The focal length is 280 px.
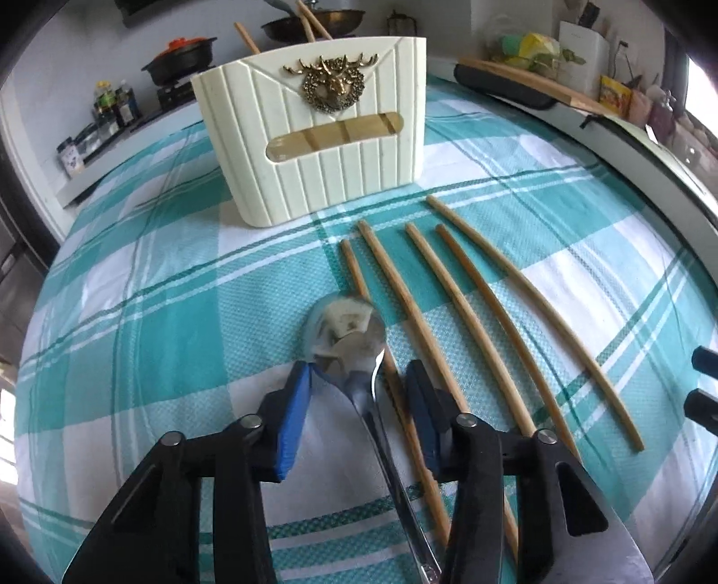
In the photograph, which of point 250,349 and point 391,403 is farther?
point 250,349

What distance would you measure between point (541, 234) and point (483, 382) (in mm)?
132

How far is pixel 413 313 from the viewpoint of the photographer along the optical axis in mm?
140

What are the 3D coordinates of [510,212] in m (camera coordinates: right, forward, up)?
(0.123, 0.190, 0.068)

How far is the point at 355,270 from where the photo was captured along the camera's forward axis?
16.3cm

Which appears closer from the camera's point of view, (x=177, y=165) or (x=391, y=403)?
(x=391, y=403)

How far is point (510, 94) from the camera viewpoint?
0.346m

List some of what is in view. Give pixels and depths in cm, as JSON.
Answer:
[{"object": "cream ribbed holder", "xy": [309, 134], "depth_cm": 15.3}, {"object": "spoon", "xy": [348, 328], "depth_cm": 12.7}, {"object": "teal plaid cloth", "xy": [157, 314], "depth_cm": 15.7}]

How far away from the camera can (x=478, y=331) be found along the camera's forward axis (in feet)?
0.429

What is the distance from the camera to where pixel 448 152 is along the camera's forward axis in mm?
250

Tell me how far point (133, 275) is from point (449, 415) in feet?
0.840

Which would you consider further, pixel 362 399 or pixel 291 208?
pixel 291 208

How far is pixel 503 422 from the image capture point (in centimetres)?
10.6

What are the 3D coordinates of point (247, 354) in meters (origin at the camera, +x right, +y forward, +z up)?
(-0.058, 0.137, -0.030)

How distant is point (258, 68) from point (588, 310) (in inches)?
9.66

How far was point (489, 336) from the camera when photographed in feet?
0.433

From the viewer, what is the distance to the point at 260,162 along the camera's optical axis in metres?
0.155

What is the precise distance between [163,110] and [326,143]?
2.416 feet
